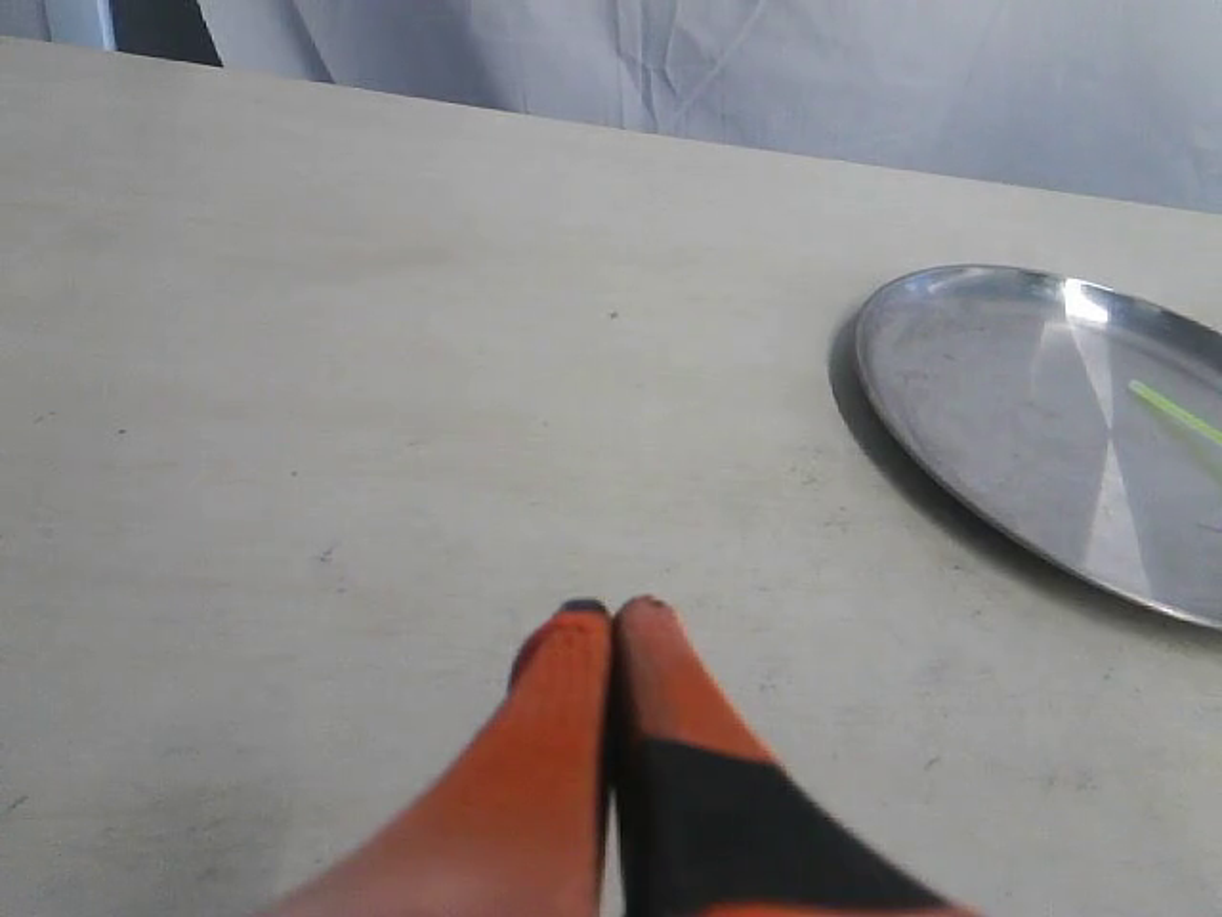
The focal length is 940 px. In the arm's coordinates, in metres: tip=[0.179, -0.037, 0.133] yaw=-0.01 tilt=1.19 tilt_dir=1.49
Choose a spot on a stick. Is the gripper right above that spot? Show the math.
Stick: pixel (1173, 411)
Where the gripper would land: below the picture
Error right in the picture ≈ 0.278 m
Error up in the picture ≈ 0.248 m
Picture right, in the arm's axes = (cos(yaw), sin(yaw)) = (cos(-0.01), sin(-0.01)) = (1.000, -0.010)
Picture up, in the arm's axes = (-sin(yaw), cos(yaw)) = (0.010, 1.000)
Move = error right × picture right + error up × picture up = 0.278 × (1.000, -0.010) + 0.248 × (0.010, 1.000) = (0.280, 0.245) m
Target = tip + move = (0.179, -0.037) + (0.280, 0.245) = (0.459, 0.208) m
Distance to move = √(0.280² + 0.245²) = 0.372 m
Lined up (within 0.02 m)? 0.372 ≥ 0.02, so no
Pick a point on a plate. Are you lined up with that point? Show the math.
Plate: pixel (993, 411)
Where the gripper would land: below the picture
Error right in the picture ≈ 0.186 m
Error up in the picture ≈ 0.229 m
Picture right, in the arm's axes = (cos(yaw), sin(yaw)) = (cos(-0.01), sin(-0.01)) = (1.000, -0.010)
Picture up, in the arm's axes = (-sin(yaw), cos(yaw)) = (0.010, 1.000)
Move = error right × picture right + error up × picture up = 0.186 × (1.000, -0.010) + 0.229 × (0.010, 1.000) = (0.188, 0.227) m
Target = tip + move = (0.179, -0.037) + (0.188, 0.227) = (0.367, 0.190) m
Distance to move = √(0.188² + 0.227²) = 0.295 m
Lined up (within 0.02 m)? 0.295 ≥ 0.02, so no
